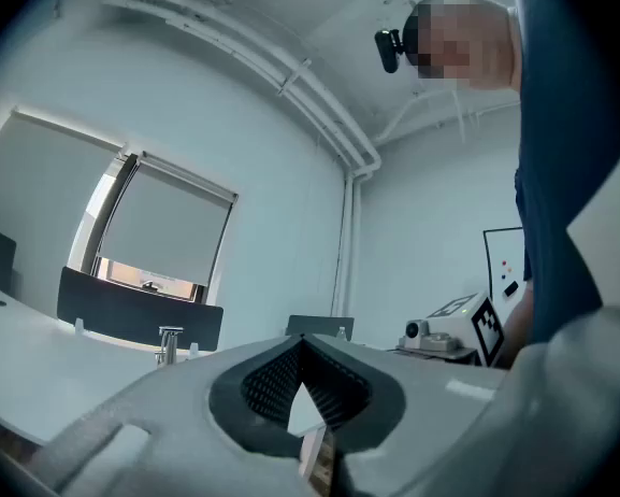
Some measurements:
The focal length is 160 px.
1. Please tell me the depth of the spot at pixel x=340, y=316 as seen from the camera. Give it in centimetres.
144.8 cm.
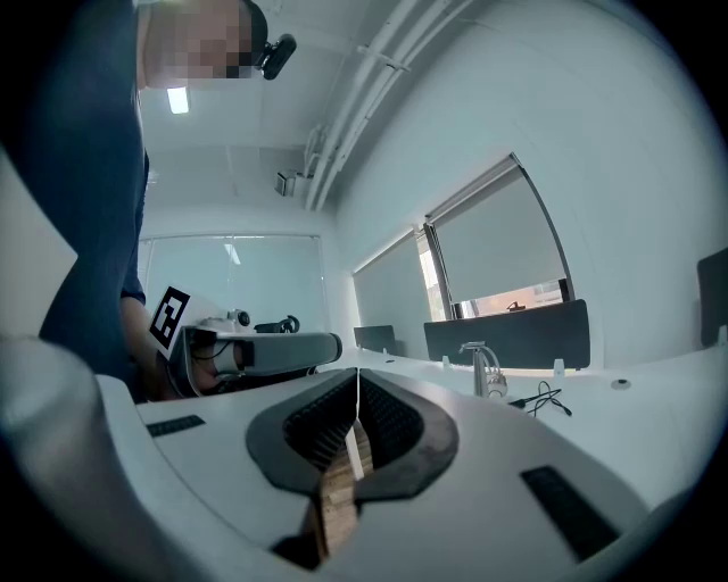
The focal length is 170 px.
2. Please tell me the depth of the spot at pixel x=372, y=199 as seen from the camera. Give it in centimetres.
163.7 cm.
